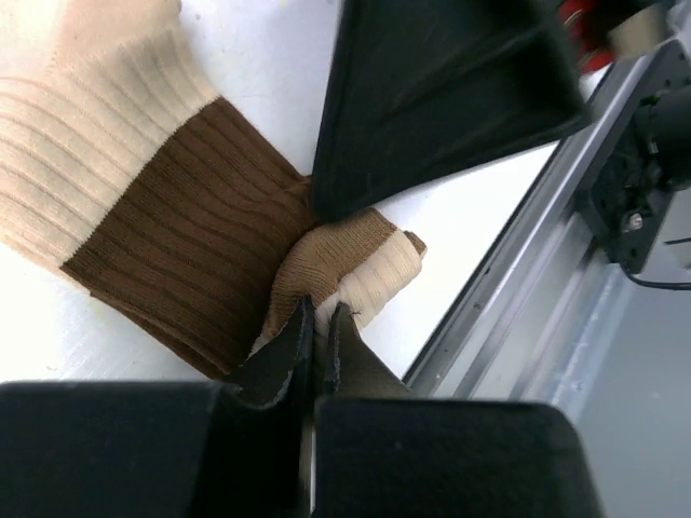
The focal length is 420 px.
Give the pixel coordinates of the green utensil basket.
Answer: not visible
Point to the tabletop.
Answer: 254,55
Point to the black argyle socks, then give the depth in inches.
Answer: not found
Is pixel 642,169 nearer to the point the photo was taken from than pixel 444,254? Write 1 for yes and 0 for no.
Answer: 0
